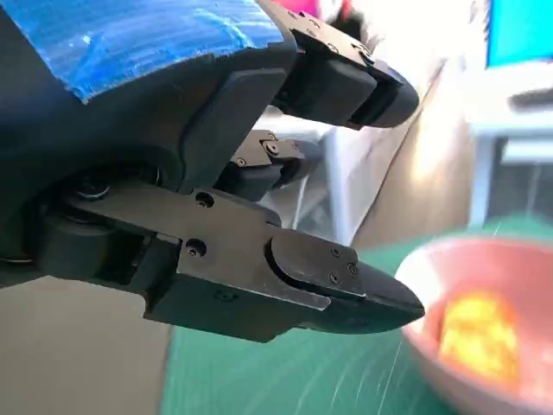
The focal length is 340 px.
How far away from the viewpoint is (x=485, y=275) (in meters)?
0.34

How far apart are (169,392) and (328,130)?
36.86 inches

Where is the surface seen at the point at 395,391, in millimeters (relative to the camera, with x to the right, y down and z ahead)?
(112, 170, 314)

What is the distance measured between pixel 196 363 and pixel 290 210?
0.81m

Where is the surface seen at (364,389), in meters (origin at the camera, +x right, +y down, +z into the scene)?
(0.085, 0.171, 0.320)

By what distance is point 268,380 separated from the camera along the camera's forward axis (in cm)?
34.6

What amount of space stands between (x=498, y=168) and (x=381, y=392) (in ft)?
2.96

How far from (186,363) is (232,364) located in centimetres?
5.4

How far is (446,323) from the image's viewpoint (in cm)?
30.8

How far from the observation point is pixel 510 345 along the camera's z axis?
283mm

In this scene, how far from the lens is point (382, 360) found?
34.6cm

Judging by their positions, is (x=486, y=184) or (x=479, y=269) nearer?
(x=479, y=269)

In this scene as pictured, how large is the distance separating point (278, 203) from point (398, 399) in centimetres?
84.2

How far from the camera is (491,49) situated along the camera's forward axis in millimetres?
910

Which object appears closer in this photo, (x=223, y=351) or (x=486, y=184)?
(x=223, y=351)

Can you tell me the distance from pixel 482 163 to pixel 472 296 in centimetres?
81.8

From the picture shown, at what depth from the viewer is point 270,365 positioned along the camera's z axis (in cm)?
36.2

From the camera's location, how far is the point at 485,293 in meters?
0.33

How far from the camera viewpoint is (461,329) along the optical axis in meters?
0.29

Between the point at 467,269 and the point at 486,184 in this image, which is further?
the point at 486,184

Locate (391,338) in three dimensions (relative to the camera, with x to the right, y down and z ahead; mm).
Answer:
(127, 141, 368)
